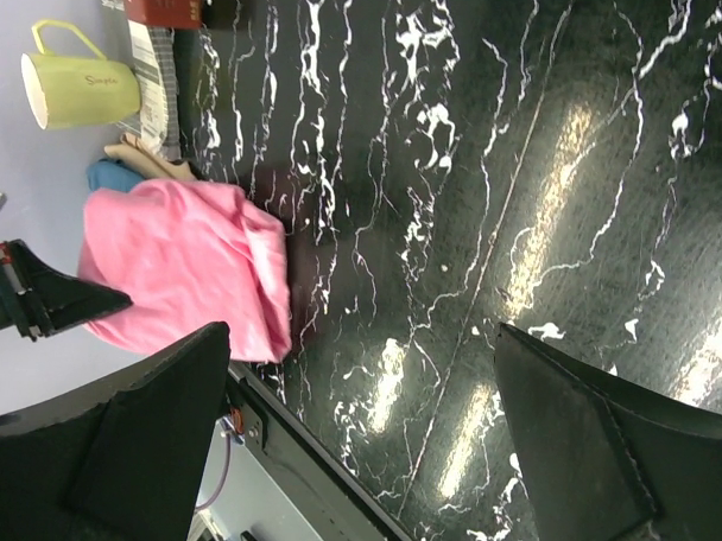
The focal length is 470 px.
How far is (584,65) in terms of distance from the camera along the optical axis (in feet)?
0.75

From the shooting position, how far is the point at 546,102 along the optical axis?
24.6 centimetres

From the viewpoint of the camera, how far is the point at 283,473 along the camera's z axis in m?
0.63

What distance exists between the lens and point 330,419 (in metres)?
0.51

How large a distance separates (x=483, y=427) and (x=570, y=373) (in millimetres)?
269

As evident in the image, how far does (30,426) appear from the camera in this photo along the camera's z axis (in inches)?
2.75

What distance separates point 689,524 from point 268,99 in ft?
1.40

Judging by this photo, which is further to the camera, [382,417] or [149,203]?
[149,203]

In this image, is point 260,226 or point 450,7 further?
point 260,226

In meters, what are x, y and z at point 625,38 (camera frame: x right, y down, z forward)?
(0.122, -0.108, 0.213)

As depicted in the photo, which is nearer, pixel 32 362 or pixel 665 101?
pixel 665 101

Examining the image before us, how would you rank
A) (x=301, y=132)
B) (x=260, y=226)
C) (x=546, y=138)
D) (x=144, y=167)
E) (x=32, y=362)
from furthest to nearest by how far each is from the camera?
(x=32, y=362) > (x=144, y=167) > (x=260, y=226) > (x=301, y=132) > (x=546, y=138)

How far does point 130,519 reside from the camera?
3.44 inches

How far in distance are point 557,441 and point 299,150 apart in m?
0.35

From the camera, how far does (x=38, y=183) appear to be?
0.66m

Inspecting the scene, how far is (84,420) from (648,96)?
0.814 feet

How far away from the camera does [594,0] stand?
0.22 metres

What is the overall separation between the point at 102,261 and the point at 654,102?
20.08 inches

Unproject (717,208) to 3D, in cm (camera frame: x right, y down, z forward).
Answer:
(16.0, -2.8, 20.5)

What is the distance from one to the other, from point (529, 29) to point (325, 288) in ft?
0.90

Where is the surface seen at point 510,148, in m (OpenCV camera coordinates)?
(0.087, -0.071, 0.269)

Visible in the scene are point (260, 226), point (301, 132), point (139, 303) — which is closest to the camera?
point (301, 132)

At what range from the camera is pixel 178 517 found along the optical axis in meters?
0.11
